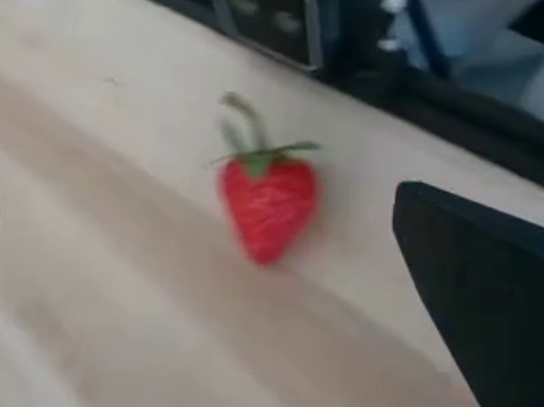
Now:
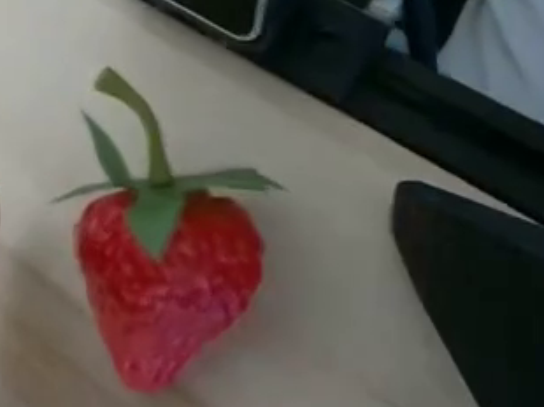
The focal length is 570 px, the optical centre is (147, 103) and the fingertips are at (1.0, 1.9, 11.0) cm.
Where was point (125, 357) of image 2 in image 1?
[247, 235]
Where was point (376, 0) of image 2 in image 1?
[380, 42]
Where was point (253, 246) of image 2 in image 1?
[314, 176]
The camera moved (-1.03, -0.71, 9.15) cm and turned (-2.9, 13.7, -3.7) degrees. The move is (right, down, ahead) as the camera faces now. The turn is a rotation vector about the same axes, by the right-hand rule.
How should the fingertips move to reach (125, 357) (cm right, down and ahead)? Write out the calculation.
Match in image 1: (247, 235)
Lens distortion: small
Corrected for the turn = (247, 235) rotated by (2.9, -13.7, 3.7) degrees = (102, 205)
Disparity in y = 205 − 357 = -152 px
Pixels from centre = 205 − 103 = 102 px
Depth = (focal length × move down − pixels from centre × move ahead) ÷ disparity = (570 × (-0.71) − 102 × 9.15) ÷ (-152) = (-404.7 − 933.3) ÷ (-152) = -1338 ÷ (-152) = 8.8 cm
Right of the camera = (x − centre x) × depth ÷ focal length = (125 − 147) × 8.8 ÷ 570 = -0.3 cm
Down from the camera = (y − centre y) × depth ÷ focal length = (357 − 103) × 8.8 ÷ 570 = 3.9 cm
Offset = (right, down, depth) − fingertips = (-0.3, 3.9, 8.8) − (1.0, 1.9, 11.0) = (-1.3, 2.0, -2.2) cm
Is that point where the fingertips would close? maybe
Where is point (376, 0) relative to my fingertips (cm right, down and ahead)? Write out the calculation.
Match in image 1: (380, 42)
Lens distortion: small
Corrected for the turn = (380, 42) rotated by (2.9, -13.7, 3.7) degrees = (238, 28)
Disparity in x = 238 − 376 = -138 px
Pixels from centre = 238 − 147 = 91 px
Depth = (focal length × move right − pixels from centre × move ahead) ÷ disparity = (570 × (-1.03) − 91 × 9.15) ÷ (-138) = (-587.1 − 832.65) ÷ (-138) = -1419.75 ÷ (-138) = 10.3 cm
Right of the camera = (x − centre x) × depth ÷ focal length = (376 − 147) × 10.3 ÷ 570 = 4.1 cm
Down from the camera = (y − centre y) × depth ÷ focal length = (0 − 103) × 10.3 ÷ 570 = -1.9 cm
Offset = (right, down, depth) − fingertips = (4.1, -1.9, 10.3) − (1.0, 1.9, 11.0) = (3.1, -3.8, -0.7) cm
Is that point where the fingertips would close? no
